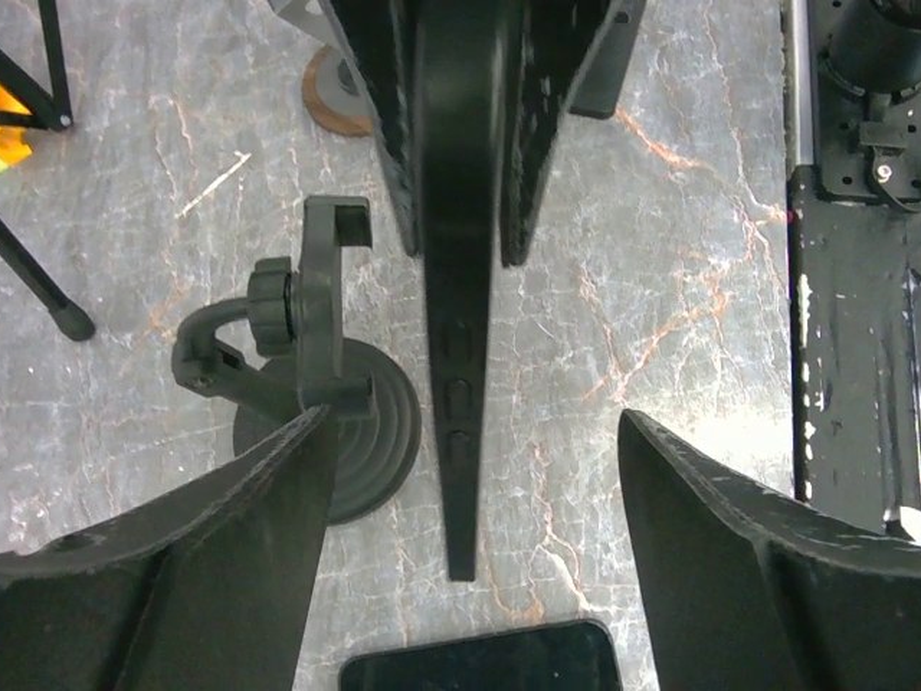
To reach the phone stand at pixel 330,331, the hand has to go left.
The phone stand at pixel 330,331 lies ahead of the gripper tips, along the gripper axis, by 49 millimeters.
